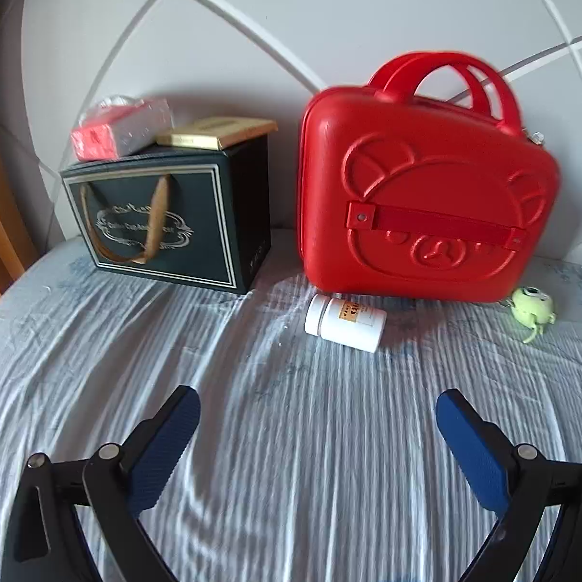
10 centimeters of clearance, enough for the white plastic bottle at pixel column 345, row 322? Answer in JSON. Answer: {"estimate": true}
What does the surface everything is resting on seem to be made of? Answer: It looks like a soft, crinkled fabric.
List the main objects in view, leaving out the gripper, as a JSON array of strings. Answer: ["red carry case", "dark box with ribbon handle", "red and white wrapped packet", "flat gold box", "white bottle", "small green toy"]
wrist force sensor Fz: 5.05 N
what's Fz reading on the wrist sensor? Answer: 5.05 N
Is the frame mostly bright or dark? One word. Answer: Bright
